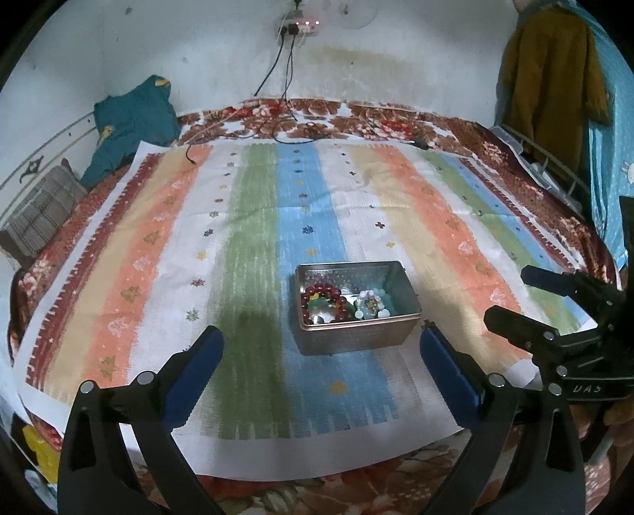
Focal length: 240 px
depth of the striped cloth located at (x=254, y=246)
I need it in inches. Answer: Looks like 16.2 inches.
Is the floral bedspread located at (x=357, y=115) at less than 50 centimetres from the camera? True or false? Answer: false
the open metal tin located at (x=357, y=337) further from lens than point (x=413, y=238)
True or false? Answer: false
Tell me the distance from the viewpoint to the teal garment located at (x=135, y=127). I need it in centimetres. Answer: About 61.4 centimetres from the camera.
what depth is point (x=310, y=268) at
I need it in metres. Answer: Point (x=310, y=268) sits about 0.313 metres away.
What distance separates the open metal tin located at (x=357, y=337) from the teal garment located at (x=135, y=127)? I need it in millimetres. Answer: Somewhere around 1015 millimetres.
